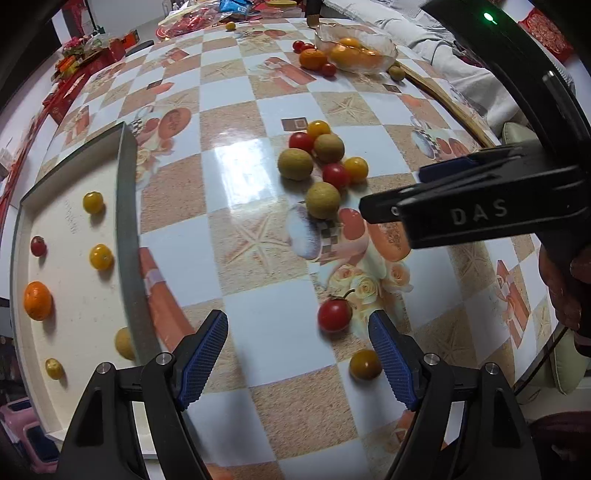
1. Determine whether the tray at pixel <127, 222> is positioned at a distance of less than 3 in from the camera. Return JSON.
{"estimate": false}
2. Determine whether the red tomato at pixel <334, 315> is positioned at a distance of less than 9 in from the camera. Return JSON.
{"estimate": true}
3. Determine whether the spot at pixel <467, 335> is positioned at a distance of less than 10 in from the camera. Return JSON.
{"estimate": true}
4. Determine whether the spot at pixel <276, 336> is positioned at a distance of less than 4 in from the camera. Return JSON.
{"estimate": false}
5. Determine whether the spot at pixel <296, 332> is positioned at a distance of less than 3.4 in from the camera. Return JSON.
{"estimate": false}
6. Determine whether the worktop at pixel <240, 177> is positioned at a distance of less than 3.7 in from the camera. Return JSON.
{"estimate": false}
